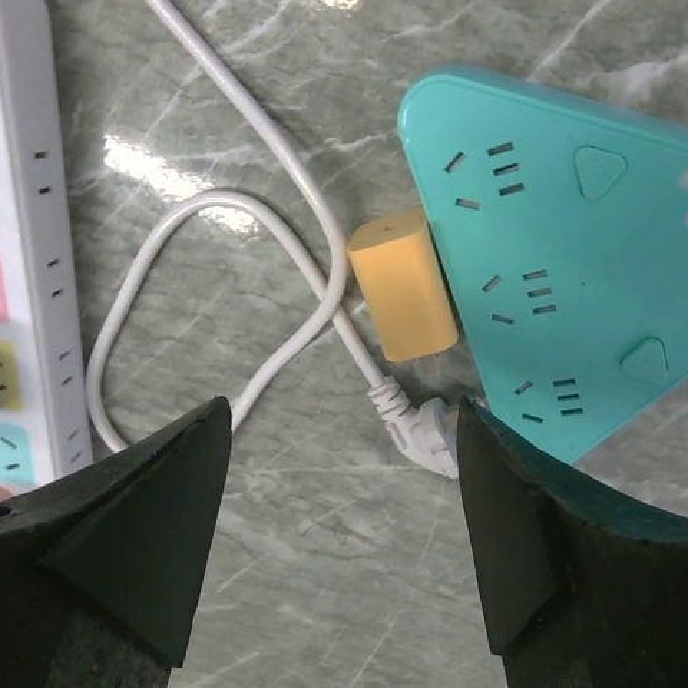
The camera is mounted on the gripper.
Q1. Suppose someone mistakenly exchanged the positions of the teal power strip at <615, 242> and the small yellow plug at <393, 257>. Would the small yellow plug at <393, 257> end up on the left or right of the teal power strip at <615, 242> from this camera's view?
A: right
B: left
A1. A

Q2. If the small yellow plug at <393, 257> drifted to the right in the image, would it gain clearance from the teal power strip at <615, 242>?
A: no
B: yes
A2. A

